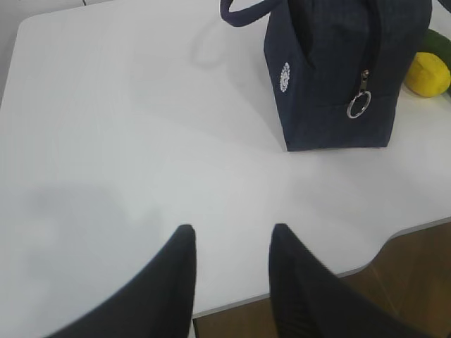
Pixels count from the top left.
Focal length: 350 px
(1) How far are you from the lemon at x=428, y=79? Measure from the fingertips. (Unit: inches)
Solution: Approximately 17.1 in.
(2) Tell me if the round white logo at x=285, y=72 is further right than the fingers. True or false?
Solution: True.
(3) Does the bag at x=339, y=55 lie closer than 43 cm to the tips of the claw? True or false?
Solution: True.
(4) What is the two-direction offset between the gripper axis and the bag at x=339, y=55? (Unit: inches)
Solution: 3.8 in right; 1.9 in up.
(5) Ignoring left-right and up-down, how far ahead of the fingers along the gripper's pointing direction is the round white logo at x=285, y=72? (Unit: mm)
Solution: Approximately 318 mm.
